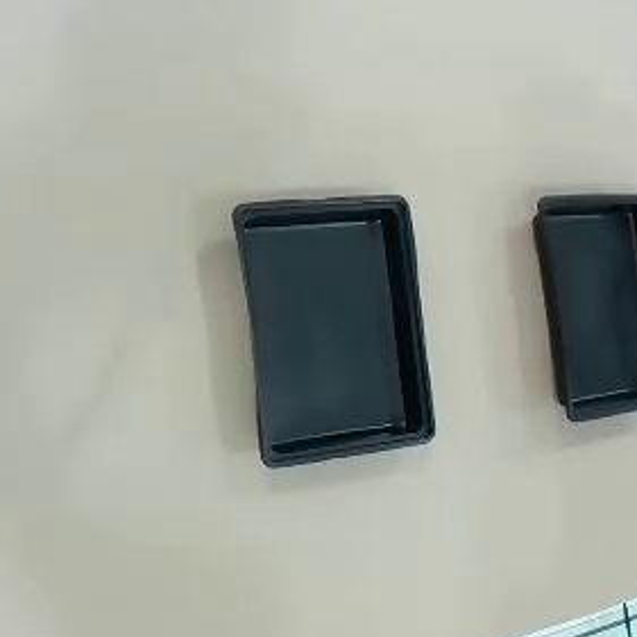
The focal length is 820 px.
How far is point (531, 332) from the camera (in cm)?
66.8
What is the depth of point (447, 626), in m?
0.67
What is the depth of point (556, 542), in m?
0.69
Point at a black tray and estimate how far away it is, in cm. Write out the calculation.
Position in the image: (329, 270)
Edges: (319, 199), (350, 454)
Apparent size = √((350 - 319)² + (454 - 199)²) = 257 px
Physical size ≈ 18.9 cm
Depth = focal length · physical size / apparent size = 820 · 18.9 / 257 = 60.3 cm
